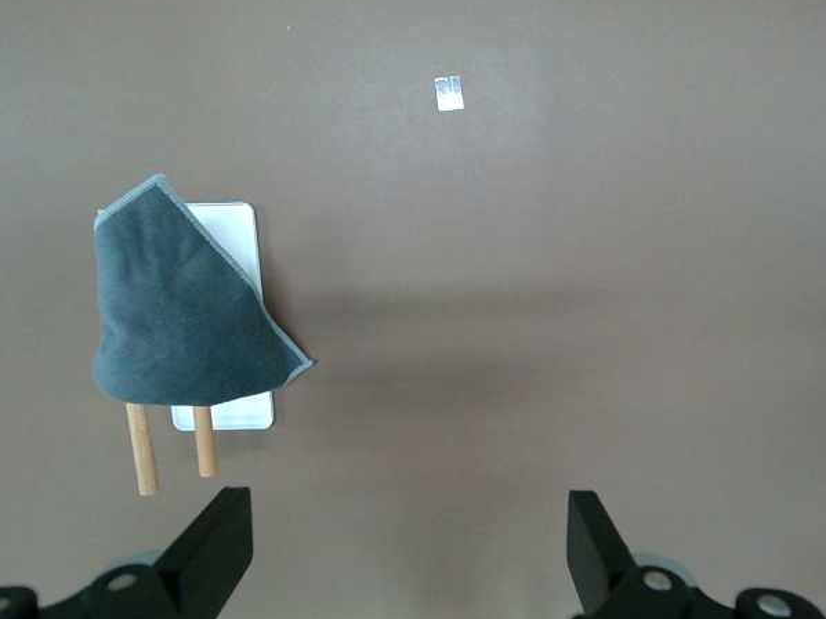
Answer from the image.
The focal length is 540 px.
**In the wrist camera's image, what's the vertical gap between the white tray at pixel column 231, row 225 and the gripper's pointing direction, in centimeters? Count down as positive.**
-10.1

**State whether the cloth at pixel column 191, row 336 appears left or right of the gripper.**
left

**Is it a move to the right to line the TCP up with the white tray? (yes/no)**
no

**Compute the distance along the gripper's forward axis from the finger tips to the cloth. I need it in centimeters.**
28.3

**Find the distance between the white tray and the camera. I need it in centimeters.**
54.0

